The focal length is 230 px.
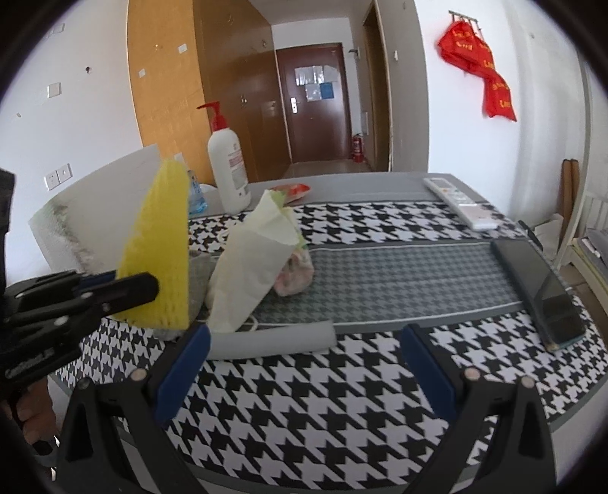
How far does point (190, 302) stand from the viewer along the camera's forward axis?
19.0 centimetres

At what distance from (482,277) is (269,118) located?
113.29 inches

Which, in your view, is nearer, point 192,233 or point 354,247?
point 354,247

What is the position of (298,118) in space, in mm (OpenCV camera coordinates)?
(-97, -2227, 3217)

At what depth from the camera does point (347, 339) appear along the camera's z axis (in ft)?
0.549

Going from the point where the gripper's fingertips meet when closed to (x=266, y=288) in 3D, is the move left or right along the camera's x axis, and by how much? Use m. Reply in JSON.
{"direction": "left", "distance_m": 0.032}

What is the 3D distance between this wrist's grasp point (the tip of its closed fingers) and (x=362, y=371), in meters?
0.058

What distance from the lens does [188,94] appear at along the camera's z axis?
1.034 m

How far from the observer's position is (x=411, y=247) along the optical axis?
0.813 ft

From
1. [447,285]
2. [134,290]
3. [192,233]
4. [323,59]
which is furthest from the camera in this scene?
[323,59]

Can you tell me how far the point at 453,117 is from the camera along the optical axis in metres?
0.901

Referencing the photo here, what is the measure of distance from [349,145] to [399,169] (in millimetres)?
2079

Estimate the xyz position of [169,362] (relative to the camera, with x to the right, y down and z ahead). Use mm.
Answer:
(-53, 40, 73)

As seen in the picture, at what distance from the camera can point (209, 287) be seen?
0.205m

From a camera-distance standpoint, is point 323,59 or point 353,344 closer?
point 353,344

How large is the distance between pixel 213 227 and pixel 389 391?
336 mm

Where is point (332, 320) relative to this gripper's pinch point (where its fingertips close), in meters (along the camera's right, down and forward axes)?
(0.021, 0.013, 0.055)

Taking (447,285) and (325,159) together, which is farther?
(325,159)

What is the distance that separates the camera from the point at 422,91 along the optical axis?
0.921 meters

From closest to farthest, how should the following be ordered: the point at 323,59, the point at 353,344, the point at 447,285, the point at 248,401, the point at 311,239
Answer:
1. the point at 248,401
2. the point at 353,344
3. the point at 447,285
4. the point at 311,239
5. the point at 323,59

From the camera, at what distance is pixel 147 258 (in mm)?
119

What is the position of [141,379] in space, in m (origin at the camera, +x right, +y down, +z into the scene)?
(-0.059, 0.043, 0.060)

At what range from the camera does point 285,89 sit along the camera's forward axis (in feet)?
9.598

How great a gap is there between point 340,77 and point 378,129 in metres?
1.412

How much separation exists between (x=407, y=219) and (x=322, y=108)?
361.4 cm

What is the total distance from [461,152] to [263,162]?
185.4 centimetres

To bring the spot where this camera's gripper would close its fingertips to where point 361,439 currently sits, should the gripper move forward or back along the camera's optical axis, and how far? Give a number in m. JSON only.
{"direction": "back", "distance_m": 0.025}
